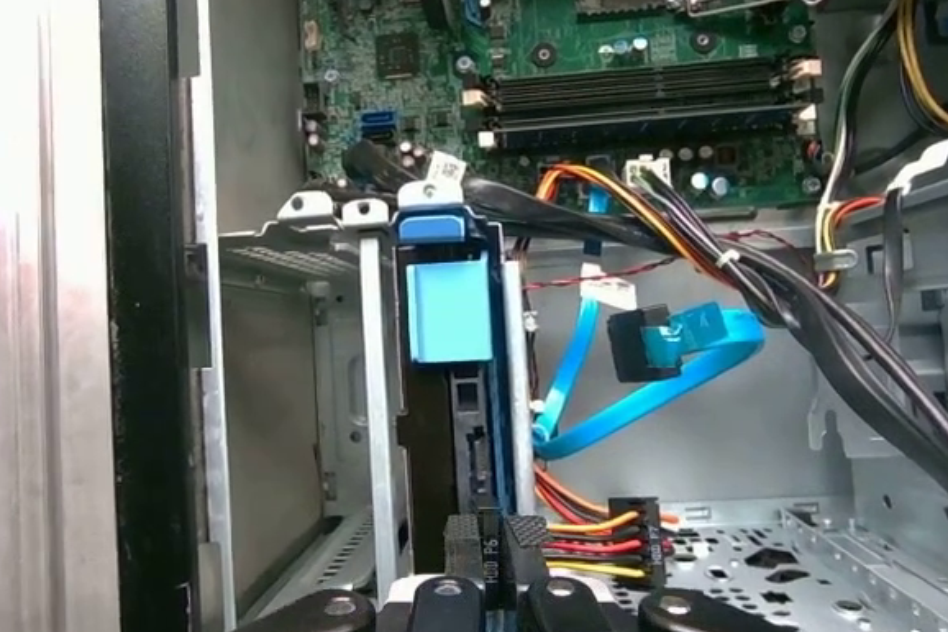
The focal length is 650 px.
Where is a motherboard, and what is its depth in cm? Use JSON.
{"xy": [510, 33], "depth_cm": 31.6}
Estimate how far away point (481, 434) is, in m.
0.175
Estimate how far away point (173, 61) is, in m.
0.166
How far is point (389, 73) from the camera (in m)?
0.319
